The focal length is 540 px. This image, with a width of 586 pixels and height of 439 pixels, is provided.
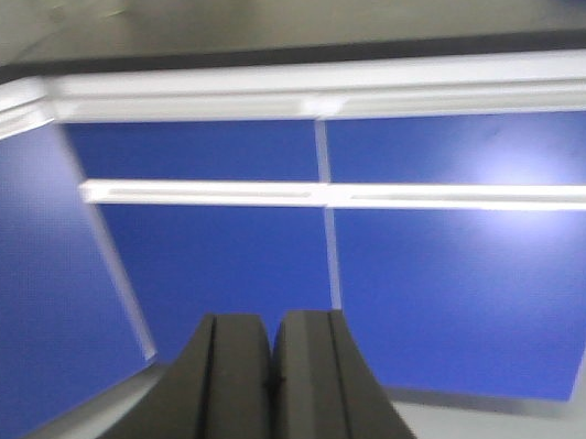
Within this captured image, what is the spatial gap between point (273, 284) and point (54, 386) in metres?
0.465

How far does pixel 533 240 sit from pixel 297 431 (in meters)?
0.760

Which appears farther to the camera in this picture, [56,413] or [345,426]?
[56,413]

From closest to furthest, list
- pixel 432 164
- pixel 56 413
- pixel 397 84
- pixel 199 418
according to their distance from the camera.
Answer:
pixel 199 418
pixel 397 84
pixel 432 164
pixel 56 413

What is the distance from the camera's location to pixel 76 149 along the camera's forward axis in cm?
80.5

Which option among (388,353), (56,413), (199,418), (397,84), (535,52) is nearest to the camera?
(199,418)

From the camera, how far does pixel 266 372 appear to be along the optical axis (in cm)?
9.9

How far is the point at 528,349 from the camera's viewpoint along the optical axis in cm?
90.2

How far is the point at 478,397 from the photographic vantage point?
1131 mm

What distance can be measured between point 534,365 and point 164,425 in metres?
0.967

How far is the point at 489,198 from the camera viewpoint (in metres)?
0.740

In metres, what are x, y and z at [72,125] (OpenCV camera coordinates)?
(-0.323, -0.137, 0.782)

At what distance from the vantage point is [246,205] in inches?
31.98

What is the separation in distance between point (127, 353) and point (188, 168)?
467 mm

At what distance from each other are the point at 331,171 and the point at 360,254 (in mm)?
154

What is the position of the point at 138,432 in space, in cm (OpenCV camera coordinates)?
(-2.2, 3.0, 7.6)

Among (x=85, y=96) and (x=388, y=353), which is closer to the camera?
(x=85, y=96)

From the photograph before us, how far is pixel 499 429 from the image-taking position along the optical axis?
42.32 inches

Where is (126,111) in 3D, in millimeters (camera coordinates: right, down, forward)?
(-233, -151, 748)

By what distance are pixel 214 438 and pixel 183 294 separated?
904 millimetres

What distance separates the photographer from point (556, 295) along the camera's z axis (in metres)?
0.819

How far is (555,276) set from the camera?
0.799m

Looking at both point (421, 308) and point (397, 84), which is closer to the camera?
point (397, 84)
